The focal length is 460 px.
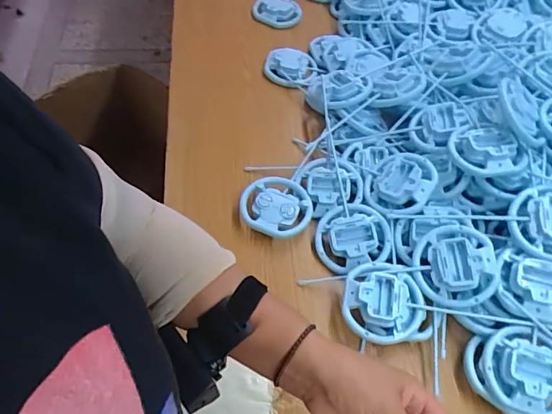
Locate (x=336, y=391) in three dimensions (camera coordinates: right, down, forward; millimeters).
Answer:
(43, 132, 330)

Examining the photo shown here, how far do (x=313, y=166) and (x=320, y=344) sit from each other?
41.5cm

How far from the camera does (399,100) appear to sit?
75.4 centimetres

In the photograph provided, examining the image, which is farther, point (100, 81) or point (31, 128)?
point (100, 81)

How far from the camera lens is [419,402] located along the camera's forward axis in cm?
34.9

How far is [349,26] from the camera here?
36.51 inches

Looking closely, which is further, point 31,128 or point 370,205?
point 370,205

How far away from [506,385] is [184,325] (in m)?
0.386

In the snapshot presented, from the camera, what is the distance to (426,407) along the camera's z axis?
35.0 centimetres

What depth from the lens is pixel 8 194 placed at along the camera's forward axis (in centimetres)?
34.0

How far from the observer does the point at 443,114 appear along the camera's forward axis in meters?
0.732

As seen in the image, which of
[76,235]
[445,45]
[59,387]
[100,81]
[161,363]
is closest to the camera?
[59,387]

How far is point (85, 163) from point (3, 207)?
73 millimetres

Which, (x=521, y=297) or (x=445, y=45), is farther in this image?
(x=445, y=45)

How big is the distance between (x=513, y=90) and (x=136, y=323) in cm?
61.0

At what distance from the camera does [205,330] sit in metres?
0.375

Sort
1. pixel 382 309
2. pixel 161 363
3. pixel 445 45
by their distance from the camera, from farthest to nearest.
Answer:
pixel 445 45, pixel 382 309, pixel 161 363

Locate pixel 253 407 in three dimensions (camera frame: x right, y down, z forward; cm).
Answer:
(-2.6, 23.1, 53.3)

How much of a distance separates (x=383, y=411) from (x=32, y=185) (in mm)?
300

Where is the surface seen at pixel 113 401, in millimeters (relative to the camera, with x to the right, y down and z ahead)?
(-67, 80, 190)

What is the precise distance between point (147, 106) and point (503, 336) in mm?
1149

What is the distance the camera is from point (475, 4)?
88.0cm

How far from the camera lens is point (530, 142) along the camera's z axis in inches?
24.93
